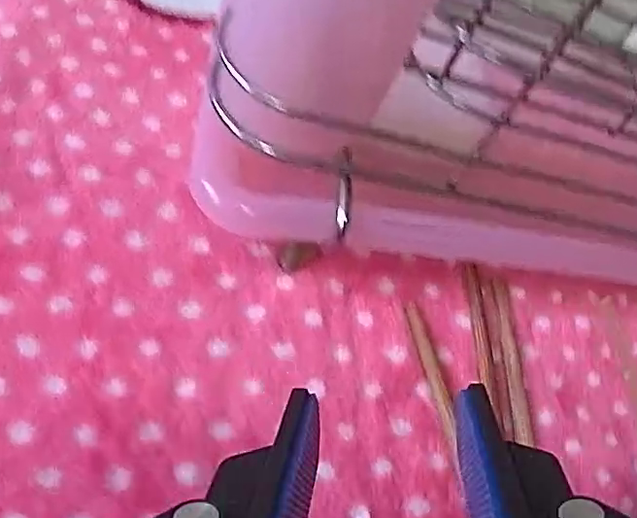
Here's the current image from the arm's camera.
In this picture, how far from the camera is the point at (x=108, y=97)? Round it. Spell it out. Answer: twenty-three centimetres
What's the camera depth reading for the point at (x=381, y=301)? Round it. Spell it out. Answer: twenty-two centimetres
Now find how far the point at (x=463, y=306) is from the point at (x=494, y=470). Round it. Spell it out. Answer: fifteen centimetres
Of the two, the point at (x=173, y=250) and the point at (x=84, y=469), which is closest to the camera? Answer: the point at (x=84, y=469)
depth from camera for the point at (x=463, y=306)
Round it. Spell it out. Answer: twenty-three centimetres
